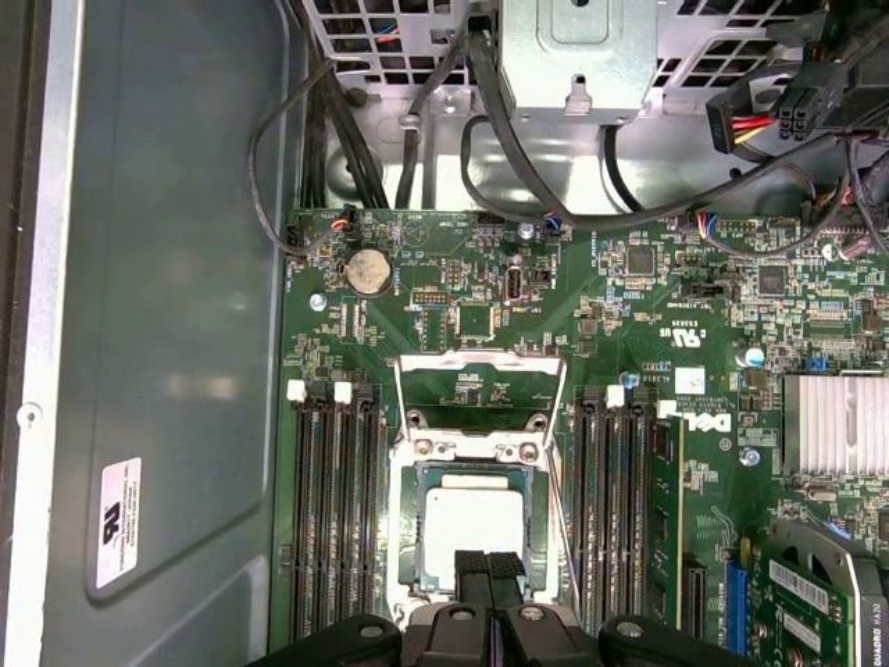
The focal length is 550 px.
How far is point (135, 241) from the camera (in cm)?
14.6
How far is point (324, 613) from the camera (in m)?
0.245
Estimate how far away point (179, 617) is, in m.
0.175
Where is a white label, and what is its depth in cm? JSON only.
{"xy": [121, 520], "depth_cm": 14.3}
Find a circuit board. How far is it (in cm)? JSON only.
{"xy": [459, 313], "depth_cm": 25.1}
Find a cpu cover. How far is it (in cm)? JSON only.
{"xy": [481, 357], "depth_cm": 24.6}
